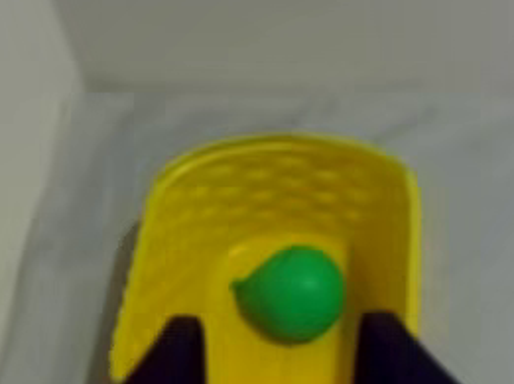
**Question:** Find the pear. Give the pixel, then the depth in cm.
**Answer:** <290, 292>, 56 cm

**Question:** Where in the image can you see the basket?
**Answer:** <268, 174>

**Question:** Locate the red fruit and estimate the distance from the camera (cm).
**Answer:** not in frame

